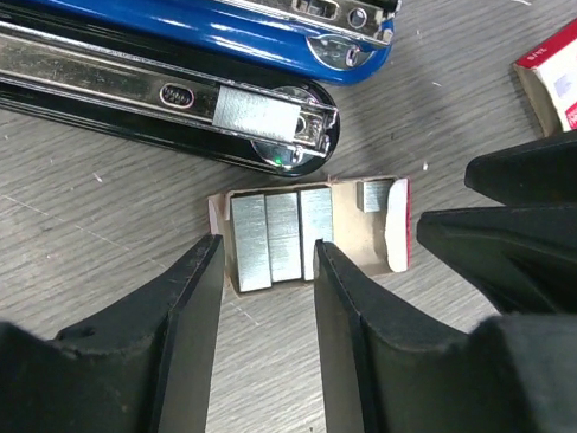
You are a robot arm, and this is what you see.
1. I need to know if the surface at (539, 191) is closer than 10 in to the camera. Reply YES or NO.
YES
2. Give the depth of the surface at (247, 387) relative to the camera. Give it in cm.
It's 19.5 cm away.
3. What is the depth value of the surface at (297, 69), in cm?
16.1 cm, roughly.
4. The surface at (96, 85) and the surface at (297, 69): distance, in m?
The distance is about 0.068 m.
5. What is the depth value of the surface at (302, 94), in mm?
That's 162 mm.
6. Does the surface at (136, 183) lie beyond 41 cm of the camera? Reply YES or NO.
NO
